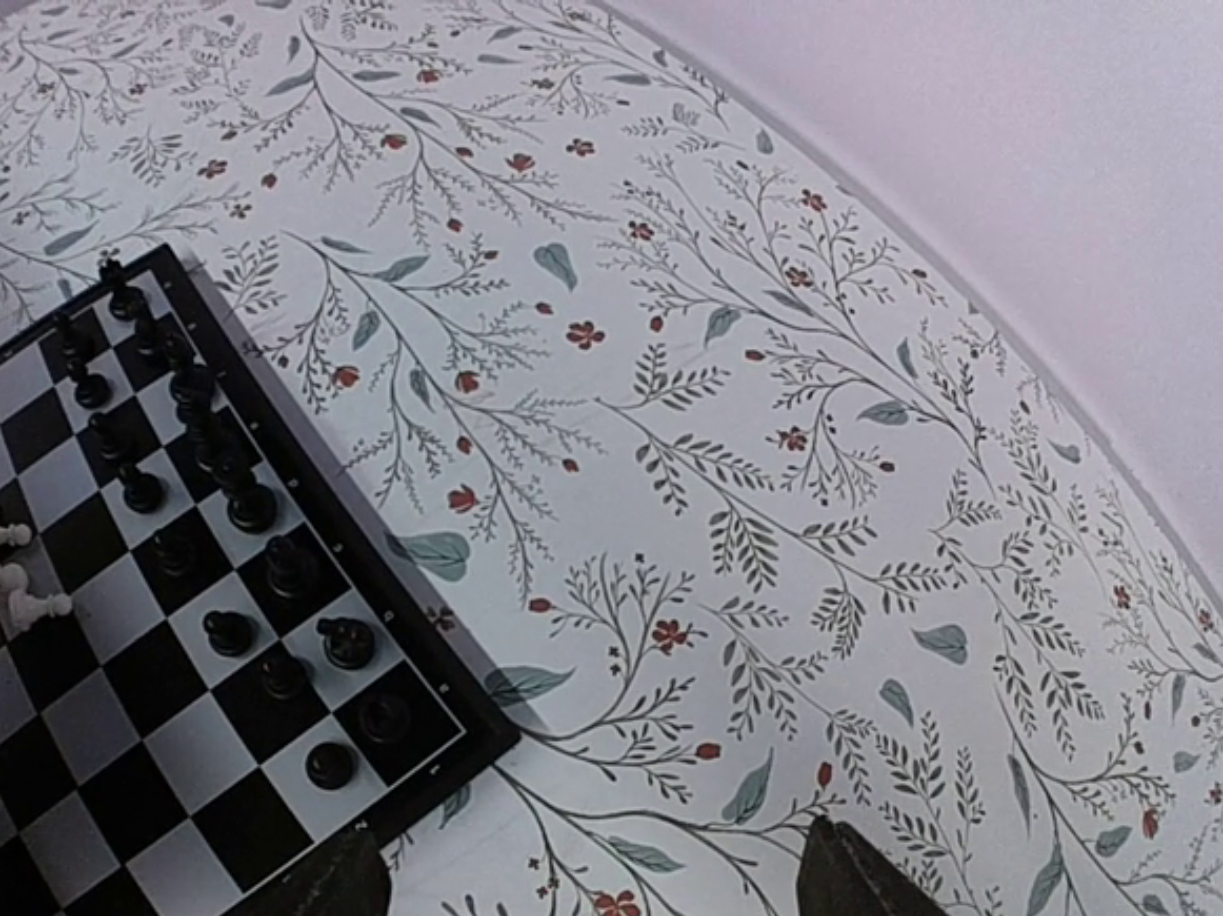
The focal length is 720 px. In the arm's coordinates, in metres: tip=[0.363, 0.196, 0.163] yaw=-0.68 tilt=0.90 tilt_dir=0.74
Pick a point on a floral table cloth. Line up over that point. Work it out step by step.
Floral table cloth: at (784, 556)
Going straight down, the gripper lands at: (513, 839)
Error right in the image ≈ 0.112 m
Error up in the image ≈ 0.109 m
Image right, in the arm's axes = (cos(yaw), sin(yaw)) = (cos(-0.68), sin(-0.68)) = (0.778, -0.629)
Image up, in the arm's axes = (-sin(yaw), cos(yaw)) = (0.629, 0.778)
Move = error right × image right + error up × image up = 0.112 × (0.778, -0.629) + 0.109 × (0.629, 0.778) = (0.156, 0.014) m
Goal = tip + move = (0.363, 0.196) + (0.156, 0.014) = (0.519, 0.210) m
Distance to move = √(0.156² + 0.014²) = 0.157 m
Lined up already (within 0.02 m)? 0.157 ≥ 0.02, so no
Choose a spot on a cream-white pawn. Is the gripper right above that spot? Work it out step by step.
Cream-white pawn: at (26, 609)
Going straight down, the gripper lands at: (513, 839)
Error right in the image ≈ -0.180 m
Error up in the image ≈ 0.062 m
Image right, in the arm's axes = (cos(yaw), sin(yaw)) = (cos(-0.68), sin(-0.68)) = (0.778, -0.629)
Image up, in the arm's axes = (-sin(yaw), cos(yaw)) = (0.629, 0.778)
Move = error right × image right + error up × image up = -0.180 × (0.778, -0.629) + 0.062 × (0.629, 0.778) = (-0.101, 0.161) m
Goal = tip + move = (0.363, 0.196) + (-0.101, 0.161) = (0.262, 0.357) m
Distance to move = √((-0.101)² + 0.161²) = 0.190 m
Lined up (within 0.02 m)? 0.190 ≥ 0.02, so no
